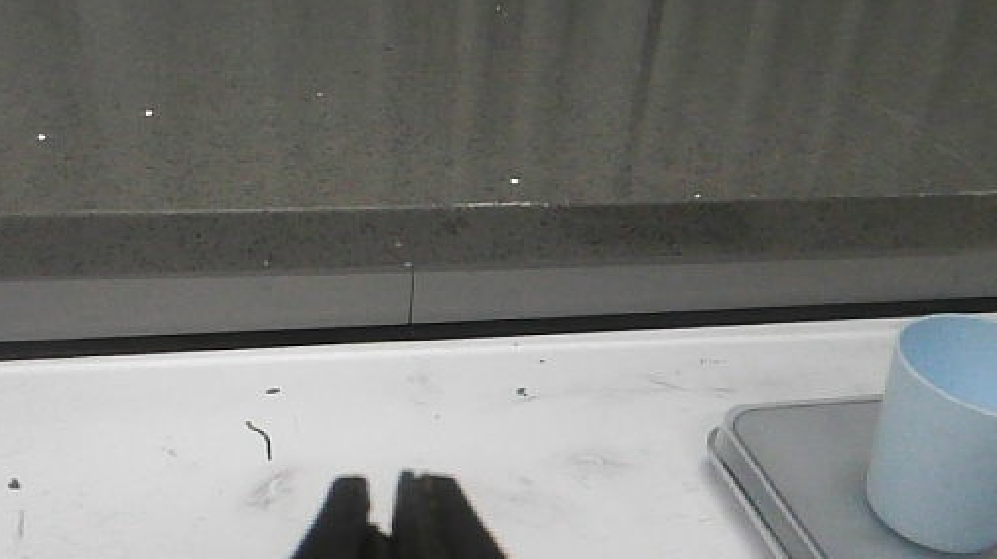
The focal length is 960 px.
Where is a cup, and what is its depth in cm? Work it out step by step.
Position in the image: (946, 477)
Edges: (946, 315), (946, 552)
Apparent size = 552 - 315 = 237 px
Actual size ~ 10.0 cm
Distance from the camera = focal length * actual size / apparent size = 960 * 10.0 / 237 = 40.5 cm
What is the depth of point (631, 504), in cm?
49.1
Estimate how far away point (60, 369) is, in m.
0.57
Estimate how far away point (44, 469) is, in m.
0.50
